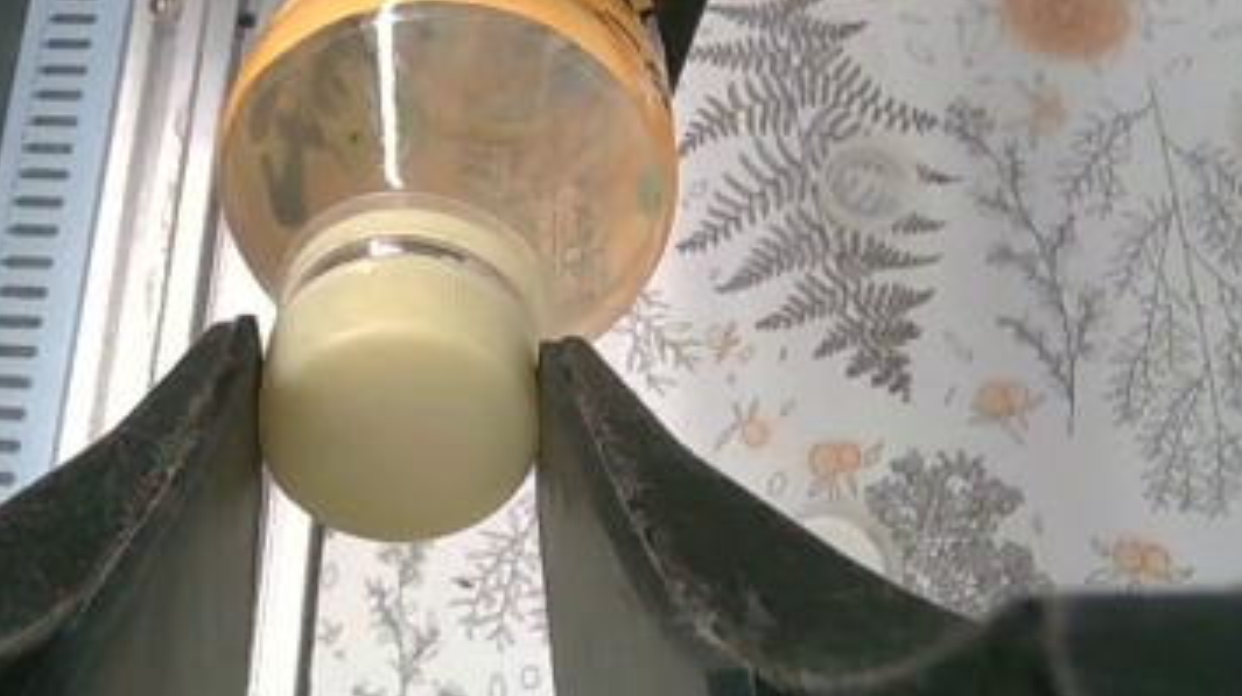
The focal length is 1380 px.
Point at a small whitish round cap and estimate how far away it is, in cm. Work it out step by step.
Position in the image: (400, 365)
Edge pixels: (394, 540), (405, 212)
Size in pixels = sqrt((405 - 394)^2 + (540 - 212)^2) = 328 px
True size ≈ 3.4 cm
Depth = focal length * true size / size in pixels = 1380 * 3.4 / 328 = 14.3 cm
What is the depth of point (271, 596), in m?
0.442
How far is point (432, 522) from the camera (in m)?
0.143
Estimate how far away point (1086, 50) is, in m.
0.497
